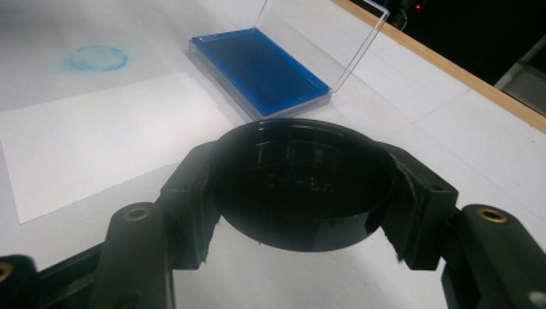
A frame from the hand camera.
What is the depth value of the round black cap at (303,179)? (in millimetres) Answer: About 107 millimetres
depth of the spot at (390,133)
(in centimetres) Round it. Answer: About 28 centimetres
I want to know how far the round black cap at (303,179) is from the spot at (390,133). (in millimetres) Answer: About 200 millimetres
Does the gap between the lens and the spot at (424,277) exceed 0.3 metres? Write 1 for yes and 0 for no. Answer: 0
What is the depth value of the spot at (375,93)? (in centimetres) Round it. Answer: About 32 centimetres
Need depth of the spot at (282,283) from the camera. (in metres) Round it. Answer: About 0.16 metres
